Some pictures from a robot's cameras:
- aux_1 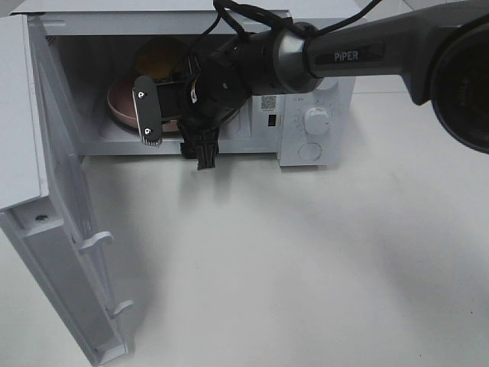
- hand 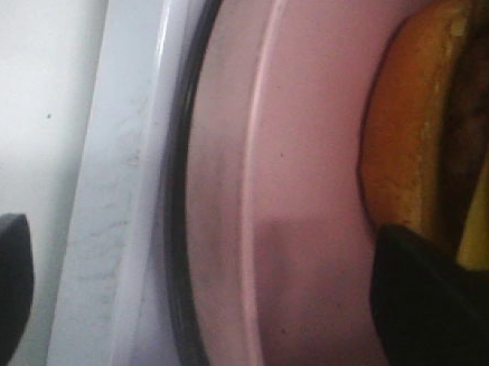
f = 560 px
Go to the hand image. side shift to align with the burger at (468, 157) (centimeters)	right: 7.3
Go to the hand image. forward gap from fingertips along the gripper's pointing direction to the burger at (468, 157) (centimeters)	4.0
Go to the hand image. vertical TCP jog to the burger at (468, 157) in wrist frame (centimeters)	up: 0.4
